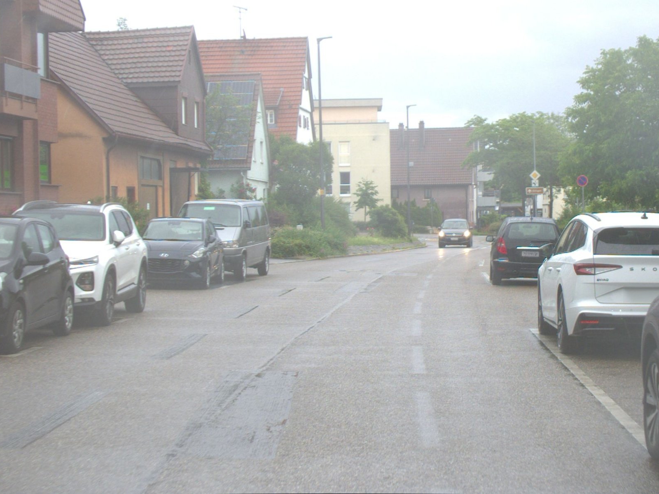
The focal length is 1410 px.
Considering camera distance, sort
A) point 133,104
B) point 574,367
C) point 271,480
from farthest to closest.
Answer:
point 133,104 → point 574,367 → point 271,480

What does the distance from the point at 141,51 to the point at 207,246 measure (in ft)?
89.8

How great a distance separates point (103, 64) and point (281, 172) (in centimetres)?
2537

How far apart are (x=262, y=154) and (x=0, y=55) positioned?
36248 mm

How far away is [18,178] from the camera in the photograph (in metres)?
34.9

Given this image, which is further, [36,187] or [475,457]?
[36,187]

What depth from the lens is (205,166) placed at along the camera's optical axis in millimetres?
56274

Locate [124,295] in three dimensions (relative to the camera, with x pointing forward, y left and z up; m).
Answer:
(19.53, 2.84, -0.67)

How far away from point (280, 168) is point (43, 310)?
60.4 meters

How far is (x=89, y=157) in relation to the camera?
4294 cm

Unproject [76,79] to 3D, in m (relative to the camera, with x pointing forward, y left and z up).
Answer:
(43.20, 7.73, 5.09)

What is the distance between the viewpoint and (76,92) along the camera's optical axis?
43.0 meters

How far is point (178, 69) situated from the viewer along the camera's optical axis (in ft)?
176

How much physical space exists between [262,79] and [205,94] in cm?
1610

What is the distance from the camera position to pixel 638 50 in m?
61.8

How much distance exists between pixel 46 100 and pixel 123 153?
8.68 m

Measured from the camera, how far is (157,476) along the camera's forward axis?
848cm

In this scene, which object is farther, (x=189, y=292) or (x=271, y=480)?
(x=189, y=292)

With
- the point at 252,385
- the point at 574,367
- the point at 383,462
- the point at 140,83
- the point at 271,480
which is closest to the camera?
the point at 271,480

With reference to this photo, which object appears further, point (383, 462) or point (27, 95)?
point (27, 95)

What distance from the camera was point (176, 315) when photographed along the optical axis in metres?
21.9

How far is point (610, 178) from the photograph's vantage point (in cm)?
6188

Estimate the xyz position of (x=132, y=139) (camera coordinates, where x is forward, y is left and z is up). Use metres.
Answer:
(44.61, 6.22, 3.37)
